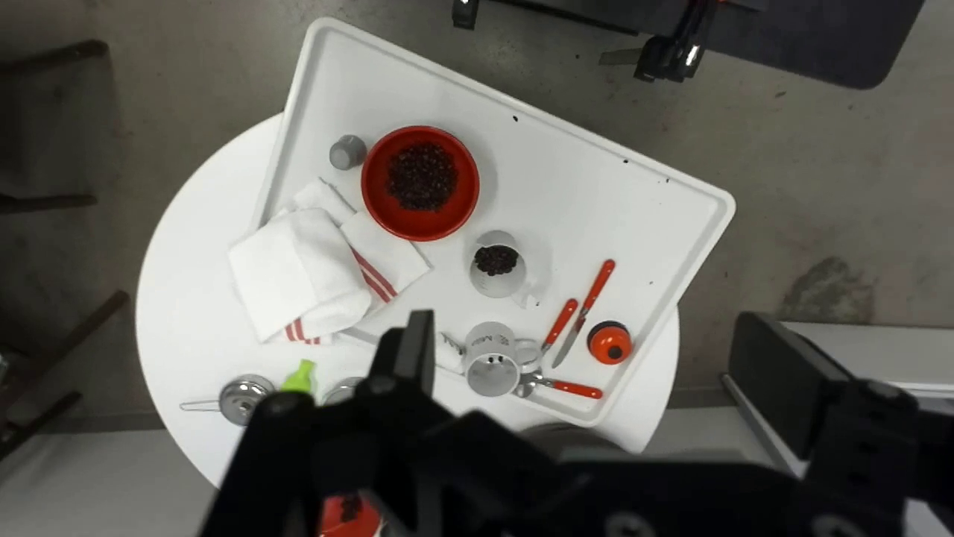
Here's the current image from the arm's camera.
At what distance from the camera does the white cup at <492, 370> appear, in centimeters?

approximately 86.3 cm

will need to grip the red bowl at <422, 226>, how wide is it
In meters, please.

approximately 0.167 m

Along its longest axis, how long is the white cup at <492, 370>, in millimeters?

approximately 121 mm

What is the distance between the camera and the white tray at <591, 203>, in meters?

approximately 0.817 m

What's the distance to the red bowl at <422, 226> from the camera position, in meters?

approximately 0.813 m

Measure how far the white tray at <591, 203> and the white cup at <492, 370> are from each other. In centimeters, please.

approximately 30.0 cm

